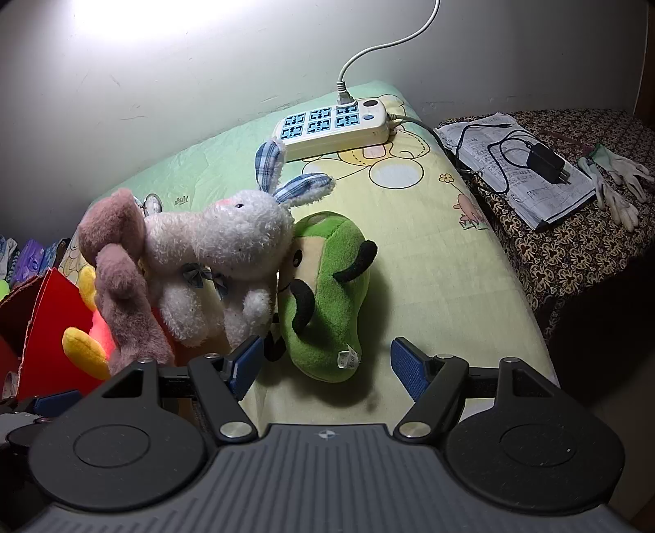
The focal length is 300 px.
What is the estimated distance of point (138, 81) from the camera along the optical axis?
17.34 inches

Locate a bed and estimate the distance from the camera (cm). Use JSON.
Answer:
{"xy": [450, 263], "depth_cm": 27.1}

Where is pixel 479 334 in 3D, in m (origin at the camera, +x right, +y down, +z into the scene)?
(0.124, 0.056, 0.226)

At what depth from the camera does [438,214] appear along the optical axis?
307mm

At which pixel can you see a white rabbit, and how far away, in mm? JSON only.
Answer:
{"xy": [221, 254], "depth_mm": 197}

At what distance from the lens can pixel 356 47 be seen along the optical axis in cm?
47.1

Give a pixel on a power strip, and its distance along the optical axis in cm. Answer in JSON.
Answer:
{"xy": [332, 127], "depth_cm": 39.8}

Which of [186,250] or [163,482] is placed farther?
[186,250]

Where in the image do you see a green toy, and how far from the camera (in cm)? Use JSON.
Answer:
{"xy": [328, 295], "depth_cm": 21.1}

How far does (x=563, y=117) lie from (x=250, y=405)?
891 mm

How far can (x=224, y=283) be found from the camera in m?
0.22

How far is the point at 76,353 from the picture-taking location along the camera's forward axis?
203 mm

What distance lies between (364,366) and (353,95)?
479 mm

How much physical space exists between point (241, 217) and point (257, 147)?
1.104 feet

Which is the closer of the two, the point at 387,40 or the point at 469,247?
the point at 469,247

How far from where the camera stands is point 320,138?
1.303ft

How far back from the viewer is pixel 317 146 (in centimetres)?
40.7

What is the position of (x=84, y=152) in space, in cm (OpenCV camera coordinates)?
(-58.1, -27.2, 51.9)

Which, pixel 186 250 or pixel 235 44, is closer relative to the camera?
pixel 186 250

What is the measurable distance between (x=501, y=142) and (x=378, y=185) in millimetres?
358

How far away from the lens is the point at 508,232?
16.51 inches
